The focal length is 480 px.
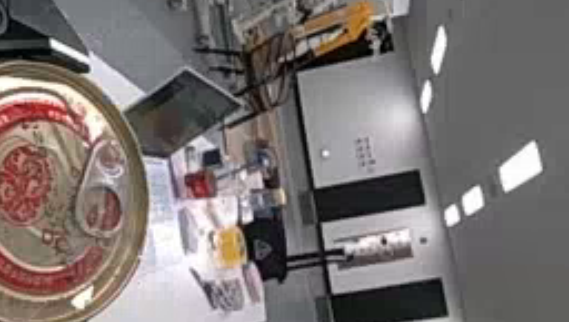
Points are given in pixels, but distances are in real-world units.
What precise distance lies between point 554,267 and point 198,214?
3887 mm

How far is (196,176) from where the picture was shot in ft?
3.909

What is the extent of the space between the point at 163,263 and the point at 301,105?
21.561ft

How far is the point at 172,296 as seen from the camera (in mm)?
1050

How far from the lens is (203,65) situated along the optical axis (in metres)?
4.144

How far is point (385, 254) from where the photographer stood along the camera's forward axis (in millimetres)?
7667

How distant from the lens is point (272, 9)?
5004 mm

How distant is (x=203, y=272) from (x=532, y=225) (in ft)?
13.546

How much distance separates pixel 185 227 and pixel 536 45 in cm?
362.0

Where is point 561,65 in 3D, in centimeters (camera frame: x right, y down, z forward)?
(199.6, -68.7, 346.3)

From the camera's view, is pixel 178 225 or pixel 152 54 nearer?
pixel 178 225

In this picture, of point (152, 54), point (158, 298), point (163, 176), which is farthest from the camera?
point (152, 54)

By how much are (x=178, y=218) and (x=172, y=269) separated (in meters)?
0.133

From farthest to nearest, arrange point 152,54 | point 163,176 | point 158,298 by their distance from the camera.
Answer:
1. point 152,54
2. point 163,176
3. point 158,298

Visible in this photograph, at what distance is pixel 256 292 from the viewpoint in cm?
165.7

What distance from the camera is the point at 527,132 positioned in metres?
4.220

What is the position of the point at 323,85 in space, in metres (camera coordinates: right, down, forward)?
(0.600, -1.147, 7.482)

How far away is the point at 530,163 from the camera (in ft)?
13.933

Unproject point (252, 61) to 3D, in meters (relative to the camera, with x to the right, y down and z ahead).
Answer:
(-0.251, -0.781, 3.862)

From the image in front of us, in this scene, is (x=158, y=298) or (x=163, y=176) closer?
(x=158, y=298)

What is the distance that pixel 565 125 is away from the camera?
353.8cm

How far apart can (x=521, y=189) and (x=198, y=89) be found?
14.603ft
